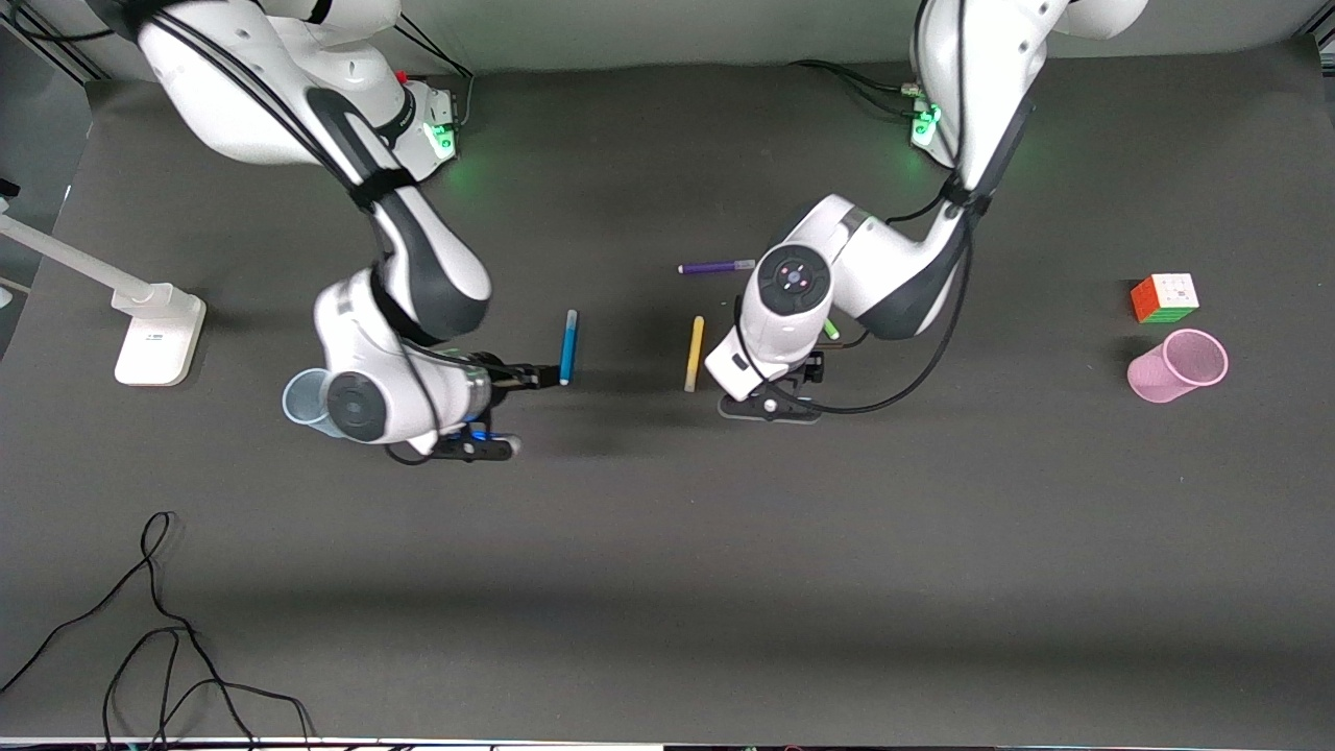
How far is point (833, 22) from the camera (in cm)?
125.6
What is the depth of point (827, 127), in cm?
127.0
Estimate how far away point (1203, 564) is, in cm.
97.2
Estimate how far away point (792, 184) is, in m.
1.230
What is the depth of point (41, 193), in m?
2.292
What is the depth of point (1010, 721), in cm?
92.0
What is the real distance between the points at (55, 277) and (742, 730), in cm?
141.9
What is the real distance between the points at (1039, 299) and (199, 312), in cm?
143.8
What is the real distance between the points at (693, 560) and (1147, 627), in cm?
64.0
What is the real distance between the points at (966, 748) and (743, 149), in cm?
101.3
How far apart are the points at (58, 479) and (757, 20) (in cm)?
142.6
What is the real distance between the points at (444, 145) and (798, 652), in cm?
106.2
